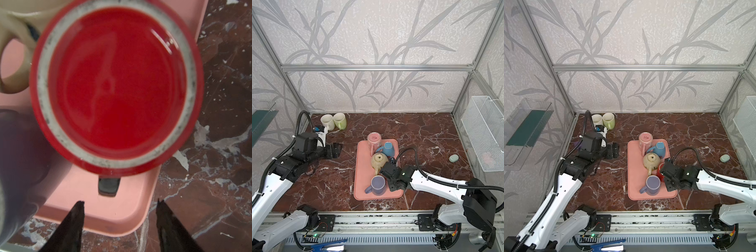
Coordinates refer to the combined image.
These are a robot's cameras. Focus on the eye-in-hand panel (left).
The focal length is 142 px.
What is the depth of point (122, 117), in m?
0.07
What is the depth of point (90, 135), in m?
0.07
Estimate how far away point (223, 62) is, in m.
0.15
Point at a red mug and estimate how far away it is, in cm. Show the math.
Pixel: (116, 87)
Opposite edges: (51, 145), (181, 19)
Size in the image = √((181 - 51)² + (145 - 19)²) = 181 px
Physical size ≈ 7.8 cm
Depth = focal length × physical size / size in the image = 142 × 7.8 / 181 = 6.1 cm
